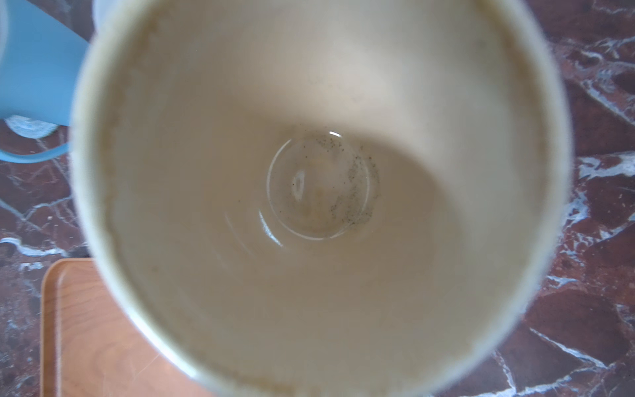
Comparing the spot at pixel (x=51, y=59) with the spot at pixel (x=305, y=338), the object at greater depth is the spot at pixel (x=51, y=59).
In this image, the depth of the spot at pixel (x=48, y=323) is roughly two hundred sixty-three millimetres.
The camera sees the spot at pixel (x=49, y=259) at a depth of two hundred seventy-eight millimetres.
